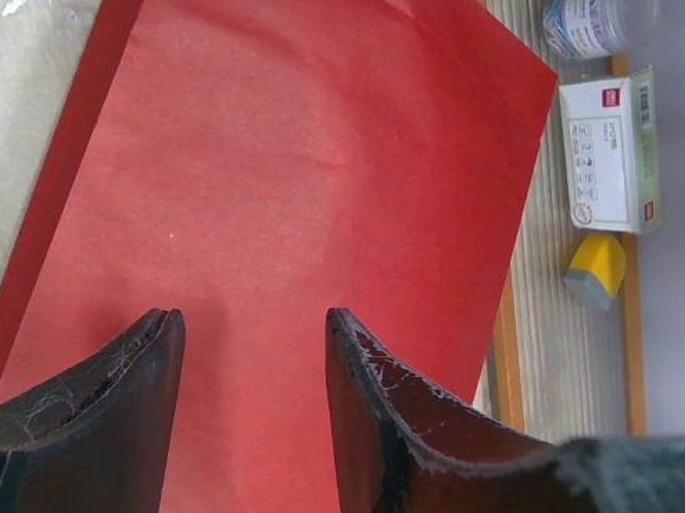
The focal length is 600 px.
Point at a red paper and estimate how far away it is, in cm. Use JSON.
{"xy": [308, 104], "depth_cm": 24.5}
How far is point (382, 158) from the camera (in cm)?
26.6
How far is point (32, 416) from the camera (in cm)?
7.9
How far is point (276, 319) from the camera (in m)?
0.24
